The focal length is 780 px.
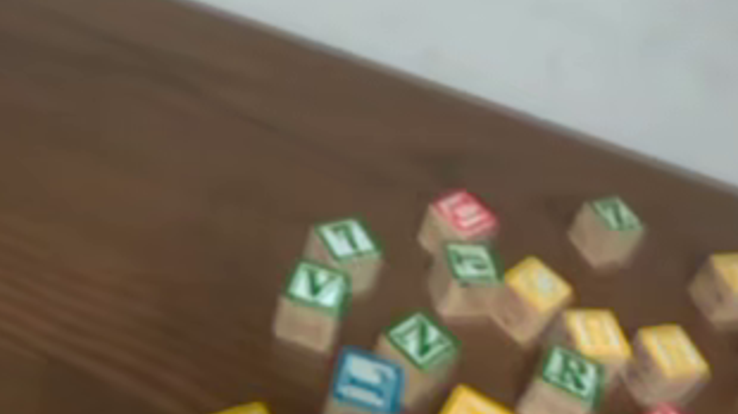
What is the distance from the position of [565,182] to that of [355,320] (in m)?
0.220

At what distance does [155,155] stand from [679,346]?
32.1 centimetres

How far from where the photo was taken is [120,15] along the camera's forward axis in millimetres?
581

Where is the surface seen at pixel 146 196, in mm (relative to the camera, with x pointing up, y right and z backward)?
(6, -129, -447)

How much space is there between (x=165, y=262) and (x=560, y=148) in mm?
317

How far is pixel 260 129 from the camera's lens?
0.519 metres

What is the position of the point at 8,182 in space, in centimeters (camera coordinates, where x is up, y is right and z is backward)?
(1.4, -20.2, -42.9)

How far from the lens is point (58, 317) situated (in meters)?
0.371

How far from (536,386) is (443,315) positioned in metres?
0.072

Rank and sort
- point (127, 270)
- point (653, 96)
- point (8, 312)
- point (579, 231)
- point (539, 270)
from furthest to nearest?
point (653, 96)
point (579, 231)
point (539, 270)
point (127, 270)
point (8, 312)

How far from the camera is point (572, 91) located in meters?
0.594

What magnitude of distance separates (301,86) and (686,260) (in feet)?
0.965

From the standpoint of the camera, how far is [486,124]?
587 millimetres

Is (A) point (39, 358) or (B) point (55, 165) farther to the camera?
(B) point (55, 165)

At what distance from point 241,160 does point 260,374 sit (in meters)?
0.164

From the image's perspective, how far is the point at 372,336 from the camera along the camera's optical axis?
408mm

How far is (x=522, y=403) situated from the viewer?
387 millimetres

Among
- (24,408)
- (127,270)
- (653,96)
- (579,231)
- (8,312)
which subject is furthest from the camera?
(653,96)

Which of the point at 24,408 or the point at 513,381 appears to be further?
the point at 513,381

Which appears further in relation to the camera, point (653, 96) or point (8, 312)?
point (653, 96)

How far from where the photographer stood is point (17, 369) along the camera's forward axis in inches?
13.56

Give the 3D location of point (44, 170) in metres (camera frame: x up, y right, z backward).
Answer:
(0.021, -0.187, -0.442)

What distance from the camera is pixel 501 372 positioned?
0.411 m
